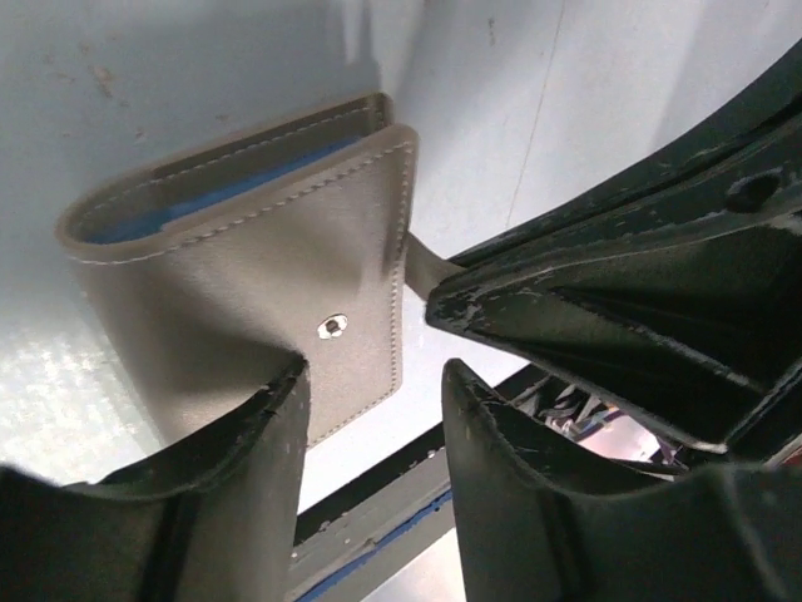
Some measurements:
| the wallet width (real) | 7.3 centimetres |
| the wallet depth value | 10.4 centimetres |
